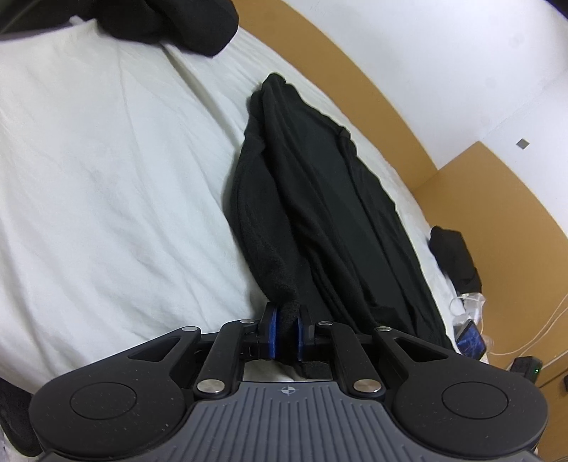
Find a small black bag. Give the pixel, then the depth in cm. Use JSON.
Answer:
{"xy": [454, 256], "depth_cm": 79.3}

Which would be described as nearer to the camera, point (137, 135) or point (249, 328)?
point (249, 328)

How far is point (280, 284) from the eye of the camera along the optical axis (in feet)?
0.52

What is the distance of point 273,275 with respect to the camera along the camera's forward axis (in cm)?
16.5

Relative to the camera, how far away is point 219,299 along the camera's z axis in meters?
0.14

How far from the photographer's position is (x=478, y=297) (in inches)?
29.63

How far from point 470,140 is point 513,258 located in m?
0.74

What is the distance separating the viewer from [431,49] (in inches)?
32.10

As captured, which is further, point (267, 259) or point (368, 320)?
point (368, 320)

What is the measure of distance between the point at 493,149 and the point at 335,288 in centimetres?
148.0

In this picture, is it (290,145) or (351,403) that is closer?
(351,403)

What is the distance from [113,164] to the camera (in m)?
0.14

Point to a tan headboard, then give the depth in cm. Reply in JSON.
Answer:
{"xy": [388, 108], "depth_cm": 101.6}

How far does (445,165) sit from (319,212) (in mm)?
1367

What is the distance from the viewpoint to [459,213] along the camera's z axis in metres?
1.06

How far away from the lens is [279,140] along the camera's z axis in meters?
0.29

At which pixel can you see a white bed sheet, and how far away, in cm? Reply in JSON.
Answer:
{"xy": [106, 170], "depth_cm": 12.9}

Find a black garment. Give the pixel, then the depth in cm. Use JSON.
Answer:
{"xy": [312, 198], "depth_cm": 26.3}

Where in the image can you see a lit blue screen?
(470, 339)

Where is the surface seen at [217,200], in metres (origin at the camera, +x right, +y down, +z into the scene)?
(-0.049, -0.036, 0.192)

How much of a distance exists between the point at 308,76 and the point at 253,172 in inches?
36.67

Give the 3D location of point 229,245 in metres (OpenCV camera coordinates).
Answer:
(-0.035, -0.003, 0.173)
